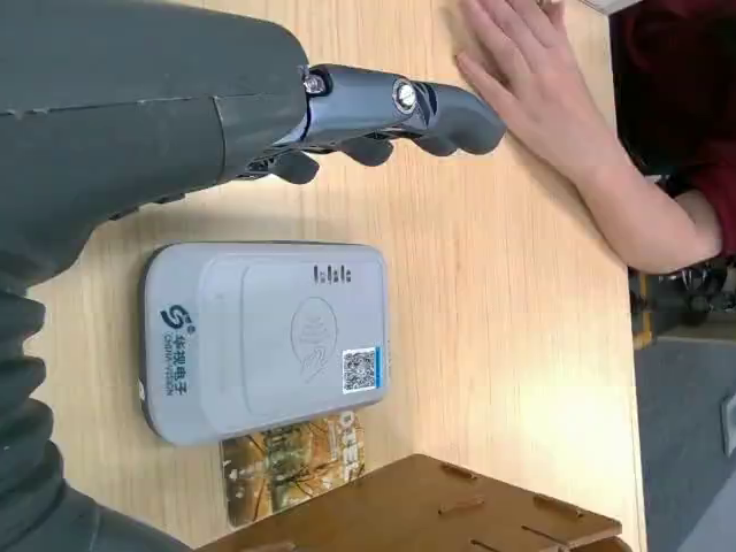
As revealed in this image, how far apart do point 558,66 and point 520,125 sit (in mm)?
54

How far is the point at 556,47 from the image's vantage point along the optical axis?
39.1cm

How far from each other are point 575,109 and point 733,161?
22.4 cm

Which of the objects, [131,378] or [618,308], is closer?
[131,378]

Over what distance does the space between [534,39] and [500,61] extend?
1.17 inches

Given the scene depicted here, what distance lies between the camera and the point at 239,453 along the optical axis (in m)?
0.271

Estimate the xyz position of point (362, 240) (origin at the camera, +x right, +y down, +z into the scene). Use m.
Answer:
(-0.003, -0.023, 0.323)

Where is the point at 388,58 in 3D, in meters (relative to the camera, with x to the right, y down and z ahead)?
(0.014, -0.149, 0.337)

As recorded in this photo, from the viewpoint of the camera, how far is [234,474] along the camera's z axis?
269mm

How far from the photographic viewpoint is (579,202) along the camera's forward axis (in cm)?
49.4

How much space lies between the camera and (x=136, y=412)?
0.238m

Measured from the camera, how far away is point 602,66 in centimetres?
53.2

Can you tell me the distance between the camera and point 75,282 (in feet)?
0.736

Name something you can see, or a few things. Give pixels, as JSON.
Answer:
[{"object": "grey sensor", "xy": [262, 339]}, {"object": "wooden organiser", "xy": [427, 506]}, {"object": "counter", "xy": [484, 299]}]

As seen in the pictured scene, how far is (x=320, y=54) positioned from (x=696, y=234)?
0.414m

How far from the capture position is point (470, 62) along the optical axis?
383mm
